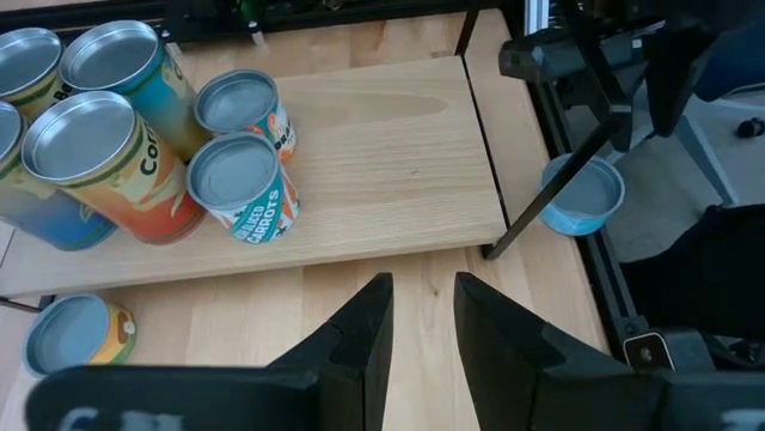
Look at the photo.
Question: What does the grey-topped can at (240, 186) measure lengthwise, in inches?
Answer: 3.3 in or so.

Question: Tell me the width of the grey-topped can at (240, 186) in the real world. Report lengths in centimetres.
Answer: 5.8 cm or so.

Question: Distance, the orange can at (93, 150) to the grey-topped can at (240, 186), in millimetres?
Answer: About 86 mm.

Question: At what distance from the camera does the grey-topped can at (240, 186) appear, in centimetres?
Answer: Roughly 26.7 cm.

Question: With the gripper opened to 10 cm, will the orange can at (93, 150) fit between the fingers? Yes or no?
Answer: Yes.

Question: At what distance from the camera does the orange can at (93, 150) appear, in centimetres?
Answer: Maybe 23.1 cm.

